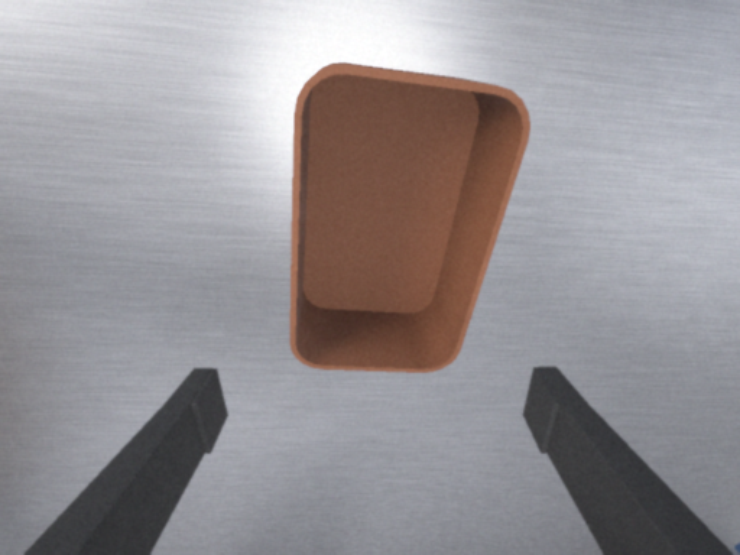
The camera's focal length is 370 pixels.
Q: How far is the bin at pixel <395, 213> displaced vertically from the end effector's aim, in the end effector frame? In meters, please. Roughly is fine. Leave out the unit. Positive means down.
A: -0.01
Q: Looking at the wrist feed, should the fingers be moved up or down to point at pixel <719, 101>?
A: up
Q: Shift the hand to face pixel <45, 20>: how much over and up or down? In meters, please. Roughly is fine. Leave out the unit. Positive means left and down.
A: (0.19, -0.13)
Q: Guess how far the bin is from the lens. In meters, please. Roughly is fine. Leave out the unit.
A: 0.29
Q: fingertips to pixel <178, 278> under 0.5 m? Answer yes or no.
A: yes
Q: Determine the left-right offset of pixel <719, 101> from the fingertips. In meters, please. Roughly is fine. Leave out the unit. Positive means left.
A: -0.25
